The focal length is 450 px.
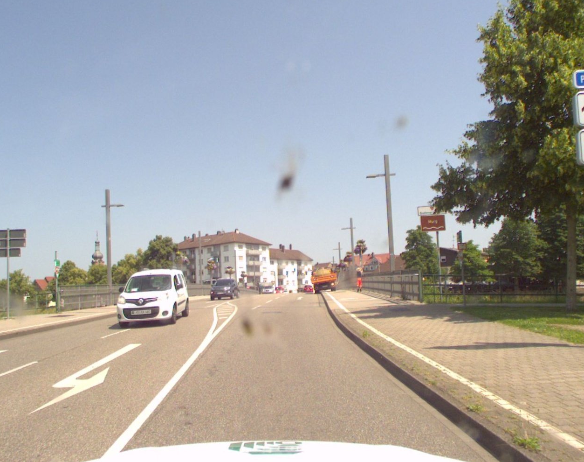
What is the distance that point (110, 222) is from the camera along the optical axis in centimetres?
2696

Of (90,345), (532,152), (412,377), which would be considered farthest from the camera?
(532,152)

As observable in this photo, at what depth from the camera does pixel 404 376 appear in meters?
6.20

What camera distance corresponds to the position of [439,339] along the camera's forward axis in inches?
334

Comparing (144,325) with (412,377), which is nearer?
(412,377)

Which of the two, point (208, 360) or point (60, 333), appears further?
point (60, 333)

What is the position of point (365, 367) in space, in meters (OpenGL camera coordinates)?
(1.11, -2.10, -6.93)

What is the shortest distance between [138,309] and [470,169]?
36.0 feet

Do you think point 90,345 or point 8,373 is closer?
point 8,373

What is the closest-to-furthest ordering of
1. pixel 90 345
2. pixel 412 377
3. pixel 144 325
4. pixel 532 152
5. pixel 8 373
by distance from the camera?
1. pixel 412 377
2. pixel 8 373
3. pixel 90 345
4. pixel 532 152
5. pixel 144 325

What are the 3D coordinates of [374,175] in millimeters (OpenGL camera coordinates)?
(3969, 2653, -23090)

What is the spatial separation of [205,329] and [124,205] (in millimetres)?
17404

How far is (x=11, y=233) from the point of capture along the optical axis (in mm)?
17618

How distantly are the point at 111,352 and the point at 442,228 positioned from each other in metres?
13.0

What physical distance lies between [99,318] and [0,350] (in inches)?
334

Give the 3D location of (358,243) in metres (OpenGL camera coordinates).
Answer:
(5.15, -1.07, -36.87)

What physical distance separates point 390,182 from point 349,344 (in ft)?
49.2

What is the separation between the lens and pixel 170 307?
13.8 meters

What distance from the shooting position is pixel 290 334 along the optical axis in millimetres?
10750

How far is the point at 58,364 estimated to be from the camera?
295 inches

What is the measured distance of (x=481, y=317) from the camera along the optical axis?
11.1 meters

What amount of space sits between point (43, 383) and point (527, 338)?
7.89 m

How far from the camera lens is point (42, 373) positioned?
6787 mm
